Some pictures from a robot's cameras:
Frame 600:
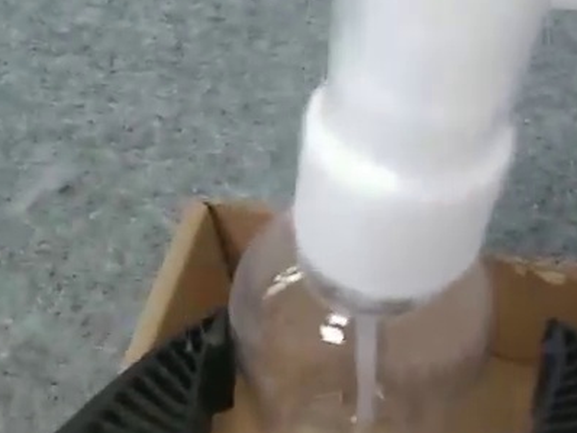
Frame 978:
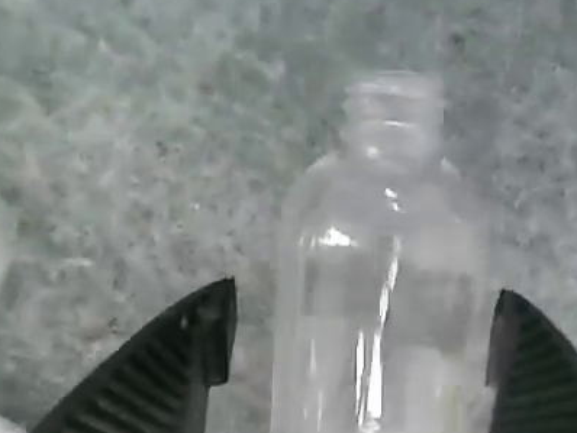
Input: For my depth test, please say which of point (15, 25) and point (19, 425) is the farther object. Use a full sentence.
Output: Comparing point (15, 25) with point (19, 425), the object at greater depth is point (19, 425).
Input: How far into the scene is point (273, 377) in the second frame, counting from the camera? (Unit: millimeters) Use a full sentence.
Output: The camera sees point (273, 377) in the second frame at a depth of 165 mm.
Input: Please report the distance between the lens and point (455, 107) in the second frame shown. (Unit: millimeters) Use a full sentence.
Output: Seen from the camera, point (455, 107) in the second frame shown lies at a depth of 146 mm.
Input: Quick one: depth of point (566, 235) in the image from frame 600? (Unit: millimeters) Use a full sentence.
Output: The picture puts point (566, 235) in the image from frame 600 at a depth of 224 mm.
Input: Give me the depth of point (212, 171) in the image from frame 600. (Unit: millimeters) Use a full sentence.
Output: From where the picture was taken, point (212, 171) in the image from frame 600 is about 242 mm away.
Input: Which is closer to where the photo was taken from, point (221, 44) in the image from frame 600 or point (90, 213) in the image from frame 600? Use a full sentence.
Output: Of the two, point (221, 44) in the image from frame 600 and point (90, 213) in the image from frame 600, the one nearest the camera is point (90, 213) in the image from frame 600.
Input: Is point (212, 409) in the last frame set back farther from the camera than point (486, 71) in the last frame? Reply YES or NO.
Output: YES
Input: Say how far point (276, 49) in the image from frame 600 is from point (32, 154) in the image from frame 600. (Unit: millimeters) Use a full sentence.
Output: Measured in 3D, the distance from point (276, 49) in the image from frame 600 to point (32, 154) in the image from frame 600 is 105 mm.
